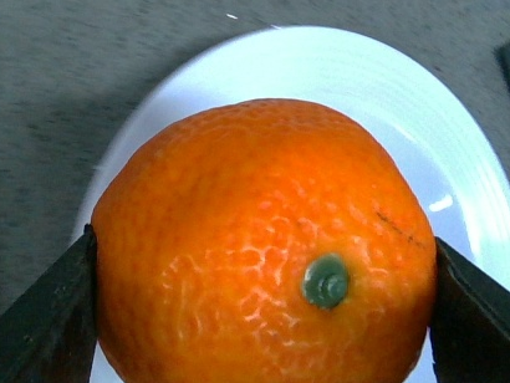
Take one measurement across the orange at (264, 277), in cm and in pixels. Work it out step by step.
Actual span ≈ 6.2 cm
Endpoints: (98, 285), (436, 269)
Span in the image = √((436 - 98)² + (285 - 269)²) = 338 px
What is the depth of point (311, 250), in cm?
7.8
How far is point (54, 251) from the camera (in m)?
0.178
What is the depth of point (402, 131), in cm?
22.9
